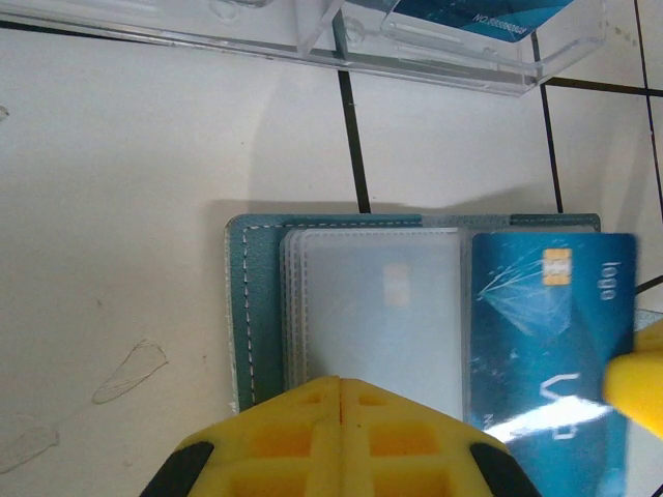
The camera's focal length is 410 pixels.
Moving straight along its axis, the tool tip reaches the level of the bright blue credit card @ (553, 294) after 3.4 cm.
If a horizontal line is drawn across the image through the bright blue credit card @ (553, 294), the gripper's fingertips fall below it.
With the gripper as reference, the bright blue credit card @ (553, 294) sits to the right.
